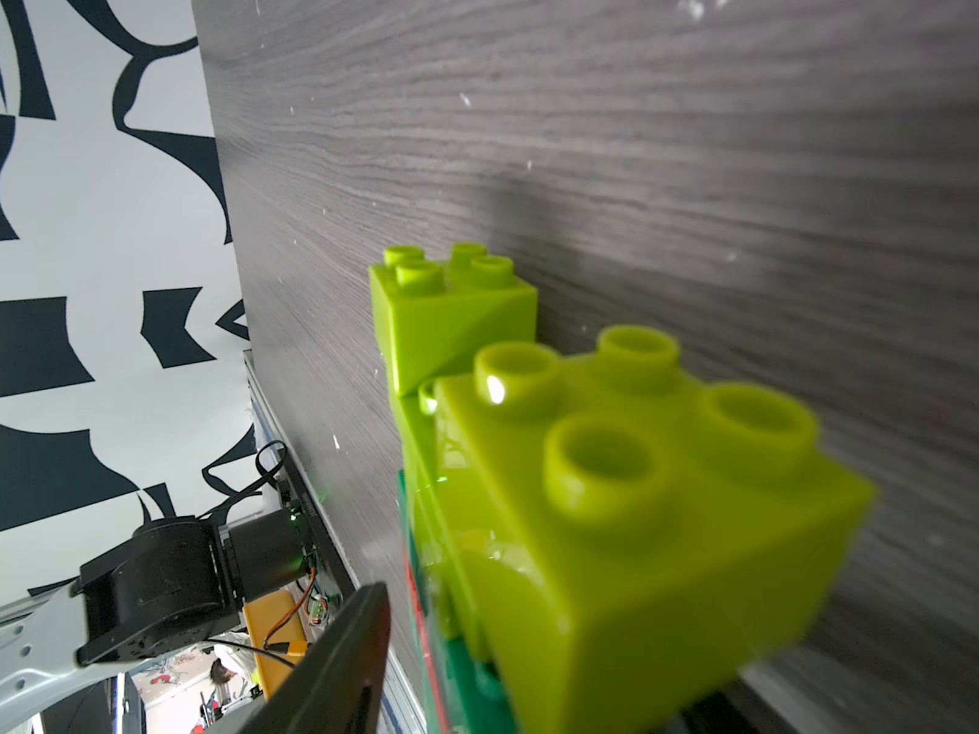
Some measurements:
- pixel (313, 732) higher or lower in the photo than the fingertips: lower
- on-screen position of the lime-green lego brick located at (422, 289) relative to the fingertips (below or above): above
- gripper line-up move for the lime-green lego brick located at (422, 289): left by 0.7 inches, then up by 2.5 inches
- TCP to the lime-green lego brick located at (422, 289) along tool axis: 0.7 inches
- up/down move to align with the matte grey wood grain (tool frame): up by 3.3 inches
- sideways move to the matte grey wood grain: right by 1.6 inches
